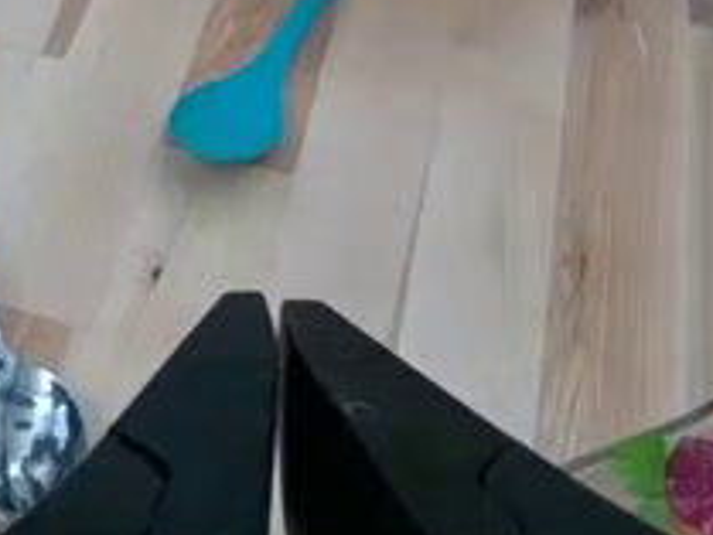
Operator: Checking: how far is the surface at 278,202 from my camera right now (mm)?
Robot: 367
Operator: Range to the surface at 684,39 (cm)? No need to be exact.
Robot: 44
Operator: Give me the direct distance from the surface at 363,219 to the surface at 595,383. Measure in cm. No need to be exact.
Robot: 9
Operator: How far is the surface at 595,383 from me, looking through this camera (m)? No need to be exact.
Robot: 0.35
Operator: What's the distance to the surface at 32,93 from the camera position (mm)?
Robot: 372
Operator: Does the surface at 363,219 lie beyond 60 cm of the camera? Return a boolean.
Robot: False
